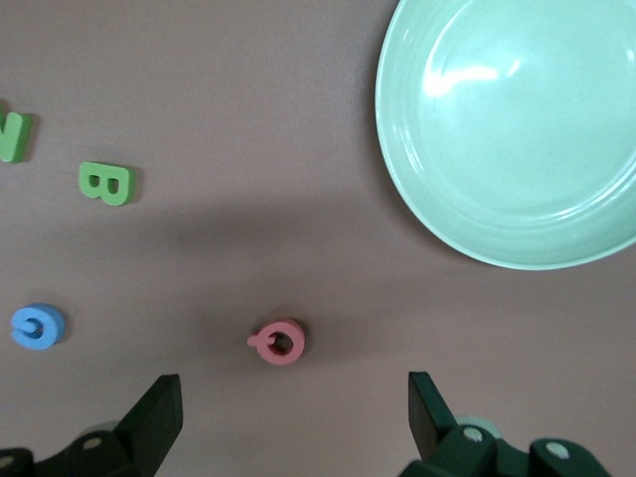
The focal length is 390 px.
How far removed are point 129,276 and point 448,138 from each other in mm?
226

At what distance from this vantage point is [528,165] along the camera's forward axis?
0.774 ft

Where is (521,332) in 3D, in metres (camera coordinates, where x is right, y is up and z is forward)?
(0.141, -0.065, 0.267)

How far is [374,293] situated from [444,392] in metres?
0.093

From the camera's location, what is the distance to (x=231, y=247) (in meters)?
0.255

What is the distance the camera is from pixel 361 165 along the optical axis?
0.794ft

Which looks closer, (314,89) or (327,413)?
(314,89)

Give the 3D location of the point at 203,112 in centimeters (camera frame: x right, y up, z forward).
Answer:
(-7.2, 7.8, 23.5)

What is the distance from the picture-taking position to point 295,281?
0.260 meters

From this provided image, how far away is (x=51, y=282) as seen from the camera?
0.261 metres

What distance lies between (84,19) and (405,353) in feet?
0.961

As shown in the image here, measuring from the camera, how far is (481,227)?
239 millimetres

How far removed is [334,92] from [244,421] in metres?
0.240

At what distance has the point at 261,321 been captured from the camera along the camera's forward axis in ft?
0.875

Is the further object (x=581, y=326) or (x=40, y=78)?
(x=581, y=326)

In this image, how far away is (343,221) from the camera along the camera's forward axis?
0.250 metres

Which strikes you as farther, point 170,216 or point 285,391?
point 285,391

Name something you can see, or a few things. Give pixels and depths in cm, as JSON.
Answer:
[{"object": "green plate", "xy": [517, 138], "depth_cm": 23.3}]
